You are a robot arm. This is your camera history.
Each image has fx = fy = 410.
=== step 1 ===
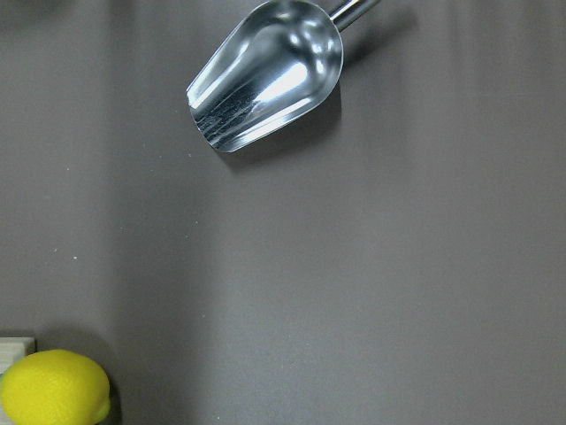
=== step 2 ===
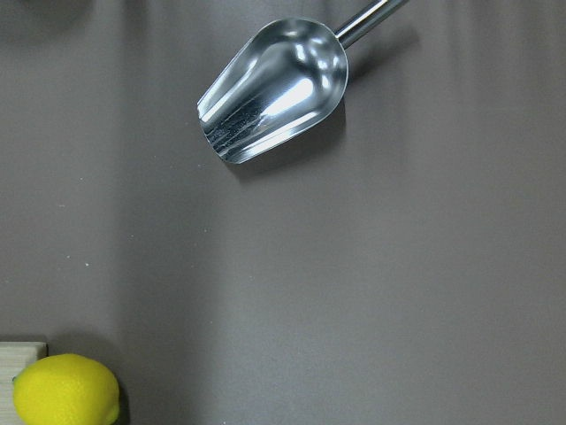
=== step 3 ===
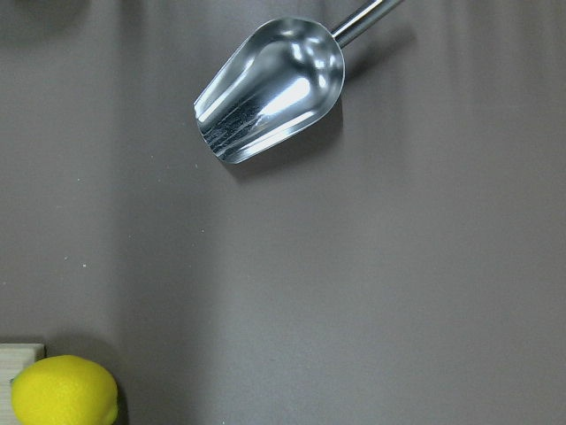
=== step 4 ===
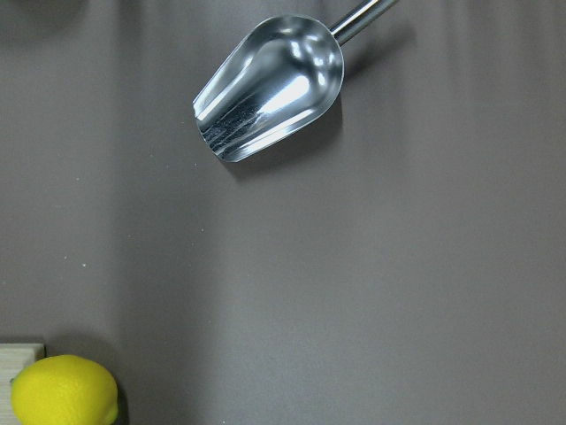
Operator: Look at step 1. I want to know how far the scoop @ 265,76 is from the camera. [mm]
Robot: roughly 347 mm
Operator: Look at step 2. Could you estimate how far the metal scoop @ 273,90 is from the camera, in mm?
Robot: roughly 362 mm
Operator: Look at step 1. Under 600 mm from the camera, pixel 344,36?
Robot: yes
